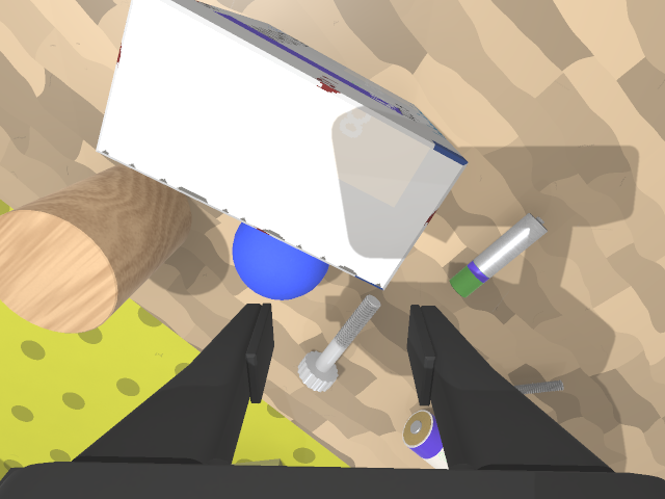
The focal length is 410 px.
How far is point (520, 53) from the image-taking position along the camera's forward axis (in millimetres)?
148

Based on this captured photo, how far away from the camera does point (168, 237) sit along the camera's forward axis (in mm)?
164

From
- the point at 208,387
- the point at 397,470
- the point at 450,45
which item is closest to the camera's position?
the point at 397,470

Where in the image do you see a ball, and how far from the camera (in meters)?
[274,265], 0.148 meters

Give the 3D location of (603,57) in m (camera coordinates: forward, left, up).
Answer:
(0.147, -0.097, 0.068)

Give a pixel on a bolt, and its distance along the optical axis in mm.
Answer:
(321, 366), 200 mm

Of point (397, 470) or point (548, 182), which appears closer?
point (397, 470)

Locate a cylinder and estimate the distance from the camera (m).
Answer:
[88, 247], 0.125 m

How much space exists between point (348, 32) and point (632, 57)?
101 mm

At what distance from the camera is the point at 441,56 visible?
0.151 m

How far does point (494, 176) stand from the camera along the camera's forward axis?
168 millimetres

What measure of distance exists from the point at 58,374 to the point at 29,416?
46 mm

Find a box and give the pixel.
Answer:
[275,135]

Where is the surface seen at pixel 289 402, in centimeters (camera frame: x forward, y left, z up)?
(23.0, 2.4, -8.6)

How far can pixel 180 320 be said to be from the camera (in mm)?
211

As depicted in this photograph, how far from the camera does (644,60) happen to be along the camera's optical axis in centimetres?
14.6

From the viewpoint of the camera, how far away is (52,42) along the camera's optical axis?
0.522ft

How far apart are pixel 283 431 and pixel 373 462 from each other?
5.7 centimetres

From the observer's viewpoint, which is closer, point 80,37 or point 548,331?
point 80,37

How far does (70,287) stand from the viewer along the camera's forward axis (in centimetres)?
13.2

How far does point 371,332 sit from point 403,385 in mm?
38

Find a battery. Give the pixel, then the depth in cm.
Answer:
[498,255], 17.1 cm
